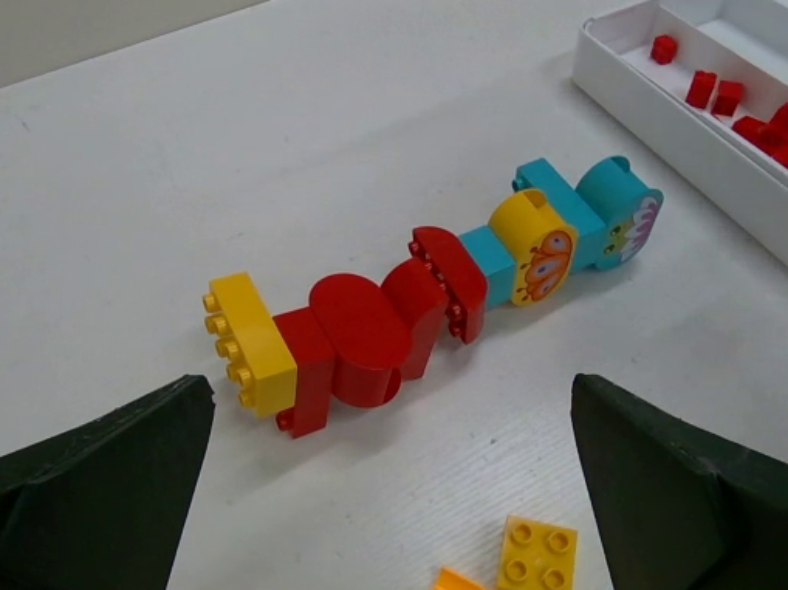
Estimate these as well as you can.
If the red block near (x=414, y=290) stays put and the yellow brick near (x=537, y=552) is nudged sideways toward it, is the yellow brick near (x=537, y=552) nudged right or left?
Left
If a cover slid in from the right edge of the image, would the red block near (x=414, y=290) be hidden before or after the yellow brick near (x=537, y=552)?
After
